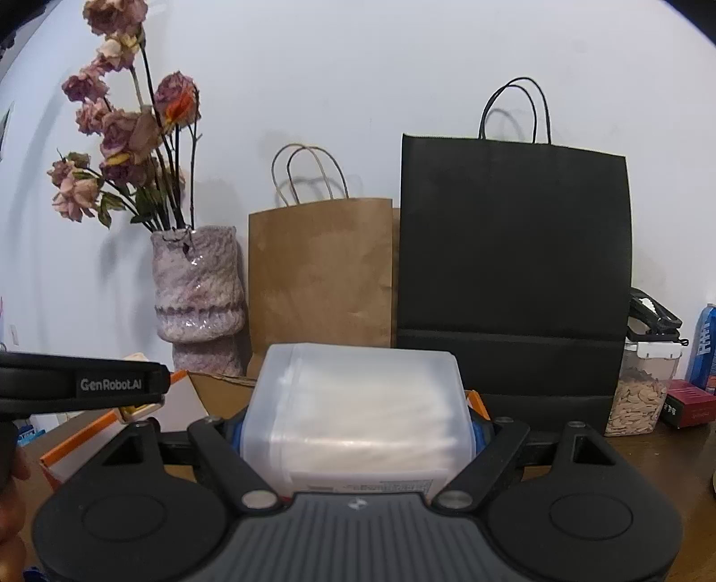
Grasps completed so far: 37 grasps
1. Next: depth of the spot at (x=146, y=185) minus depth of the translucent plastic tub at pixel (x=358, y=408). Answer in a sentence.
The gap is 208 millimetres.
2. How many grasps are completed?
37 grasps
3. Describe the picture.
A black gripper holds a translucent plastic container over a table with paper bags, a vase of flowers and other items against a pale wall.
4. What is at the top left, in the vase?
Pinkish flowers
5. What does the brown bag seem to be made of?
Paper
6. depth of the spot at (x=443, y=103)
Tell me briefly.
Somewhere near 363 millimetres.
